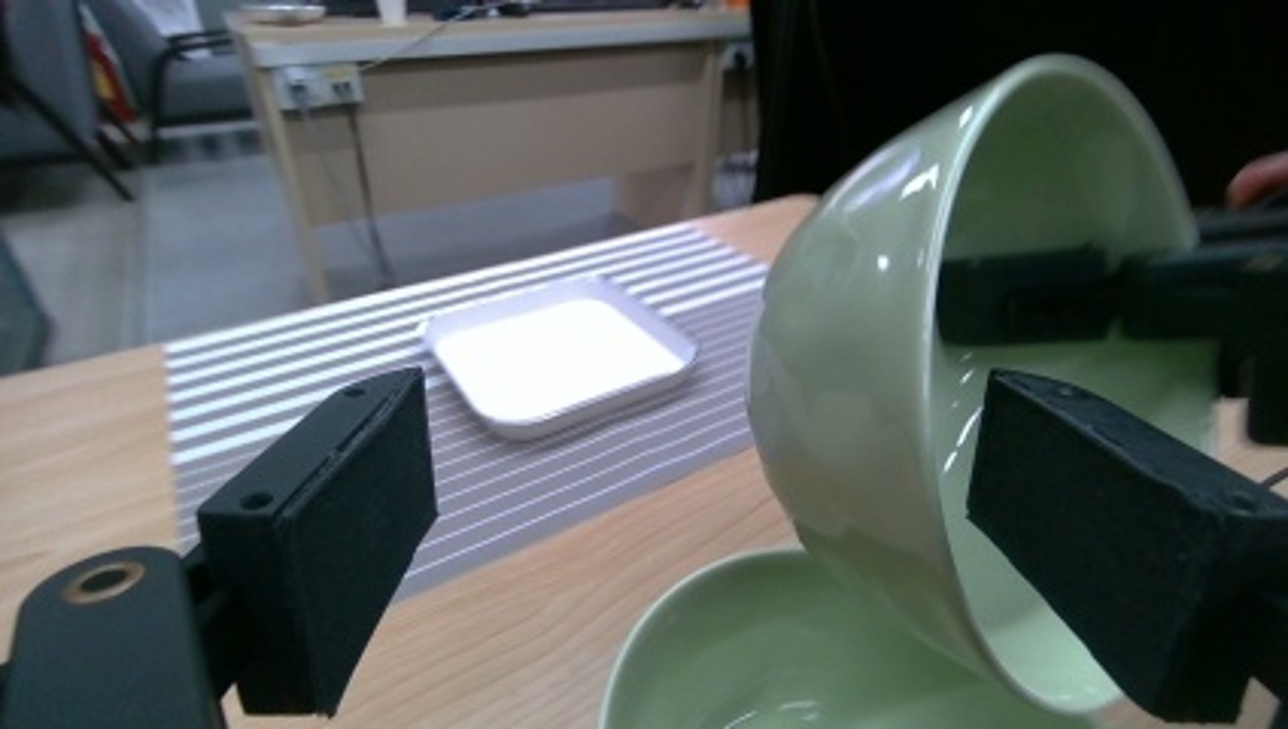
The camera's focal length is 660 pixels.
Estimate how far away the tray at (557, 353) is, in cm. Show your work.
Real size ≈ 14.5 cm
Edges: (457, 383), (668, 325)
Size in pixels = √((668 - 457)² + (383 - 325)²) = 219 px
Distance = focal length · real size / size in pixels = 660 · 14.5 / 219 = 43.7 cm
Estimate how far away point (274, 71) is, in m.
1.341
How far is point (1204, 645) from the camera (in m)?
0.061
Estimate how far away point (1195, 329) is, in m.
0.141
